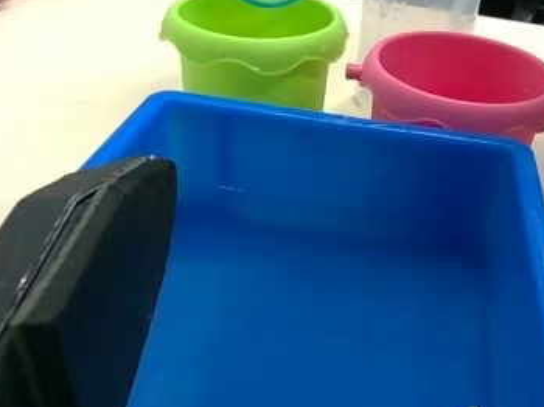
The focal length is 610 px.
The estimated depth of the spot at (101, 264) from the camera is 7.2cm.
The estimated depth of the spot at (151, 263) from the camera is 9.2cm.
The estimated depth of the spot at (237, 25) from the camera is 44.1cm.
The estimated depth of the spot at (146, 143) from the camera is 30.5cm.
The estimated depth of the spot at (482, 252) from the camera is 30.9cm.
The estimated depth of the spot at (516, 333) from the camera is 23.1cm.
